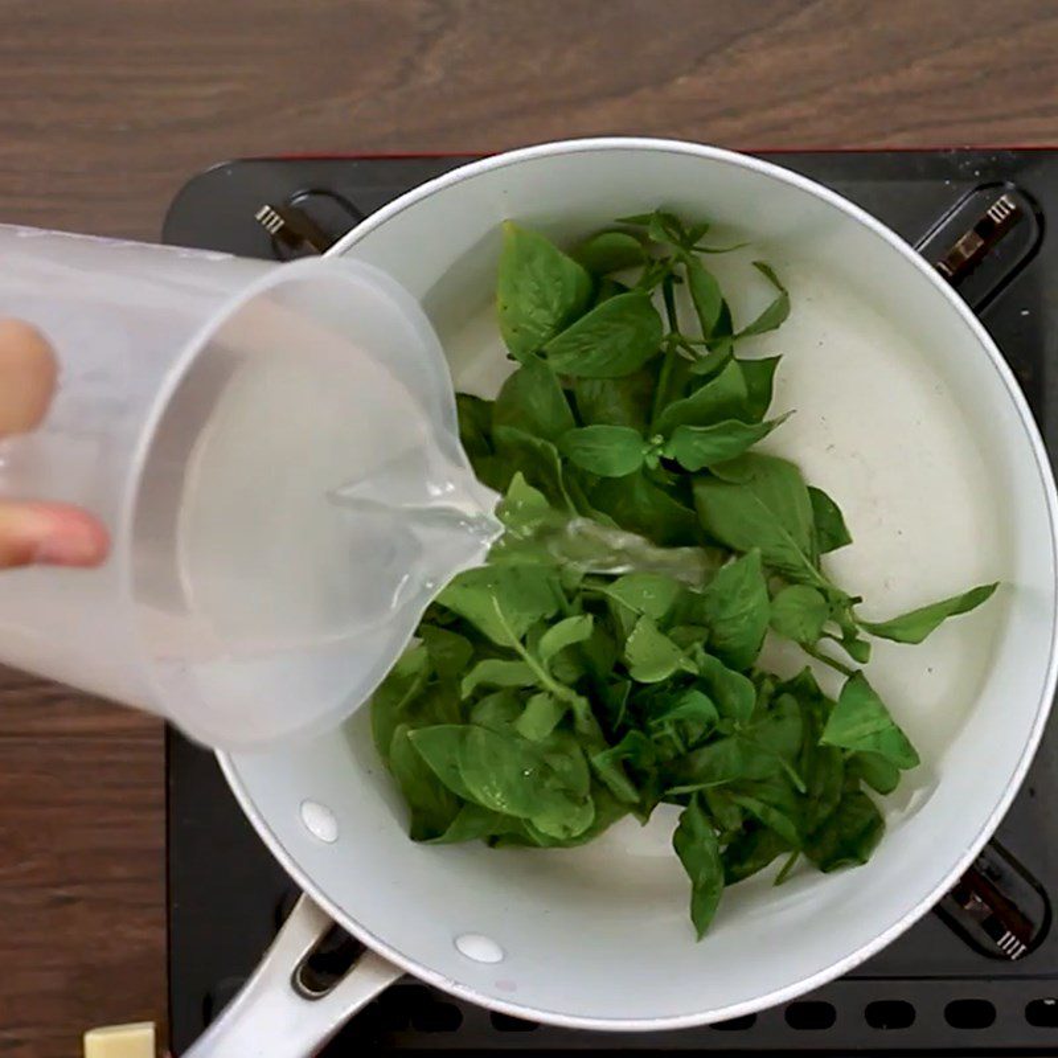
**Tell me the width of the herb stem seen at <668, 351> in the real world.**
0.1 inches

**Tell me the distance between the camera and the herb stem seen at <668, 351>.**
22.3 inches

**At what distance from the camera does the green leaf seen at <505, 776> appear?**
21.0 inches

